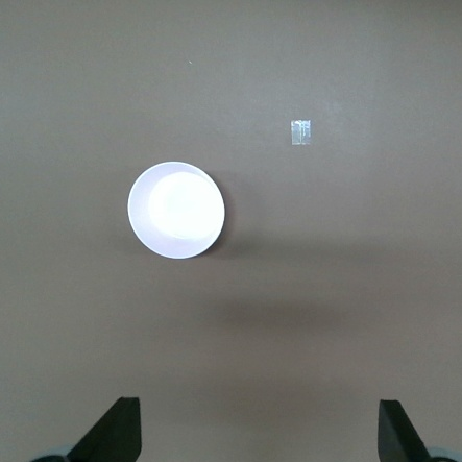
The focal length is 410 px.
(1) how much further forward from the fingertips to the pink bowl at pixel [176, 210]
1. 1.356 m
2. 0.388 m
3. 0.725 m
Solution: 2.
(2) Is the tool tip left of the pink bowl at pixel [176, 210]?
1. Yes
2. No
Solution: 2.
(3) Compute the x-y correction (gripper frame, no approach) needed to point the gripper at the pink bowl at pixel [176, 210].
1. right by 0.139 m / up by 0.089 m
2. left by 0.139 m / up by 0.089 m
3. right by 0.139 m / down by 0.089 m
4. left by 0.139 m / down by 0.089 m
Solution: 2.
